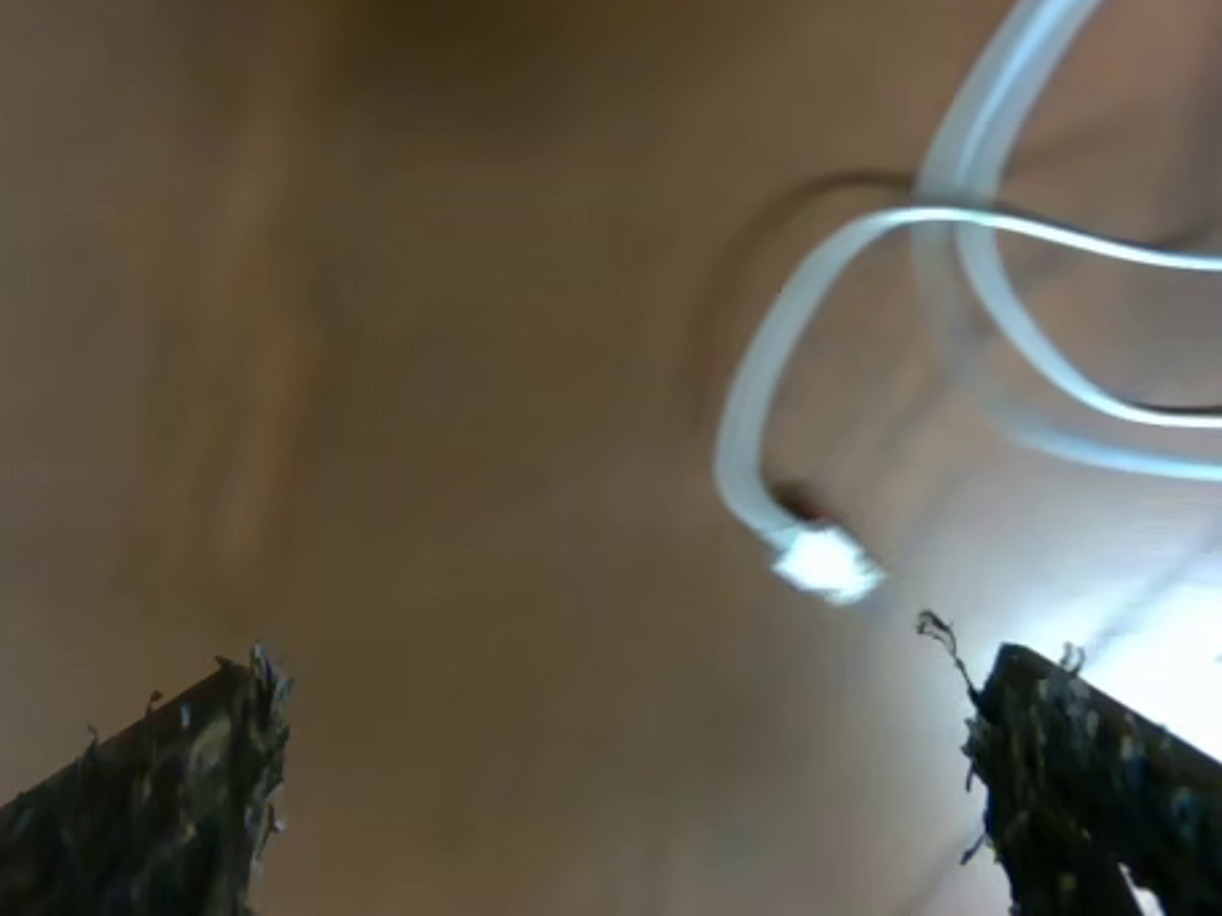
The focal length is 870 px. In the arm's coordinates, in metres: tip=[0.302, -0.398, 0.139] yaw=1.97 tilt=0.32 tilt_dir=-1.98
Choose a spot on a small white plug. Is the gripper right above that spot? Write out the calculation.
Small white plug: at (820, 565)
Spot straight below the gripper: (728, 454)
Error right in the picture ≈ 0.025 m
Error up in the picture ≈ -0.030 m
Picture right, in the arm's axes = (cos(yaw), sin(yaw)) = (cos(1.97), sin(1.97)) = (-0.389, 0.921)
Picture up, in the arm's axes = (-sin(yaw), cos(yaw)) = (-0.921, -0.389)
Move = error right × picture right + error up × picture up = 0.025 × (-0.389, 0.921) + (-0.030) × (-0.921, -0.389) = (0.018, 0.035) m
Target = tip + move = (0.302, -0.398) + (0.018, 0.035) = (0.320, -0.363) m
Length of the move = √(0.018² + 0.035²) = 0.039 m
Lined up (within 0.02 m)? 0.039 ≥ 0.02, so no
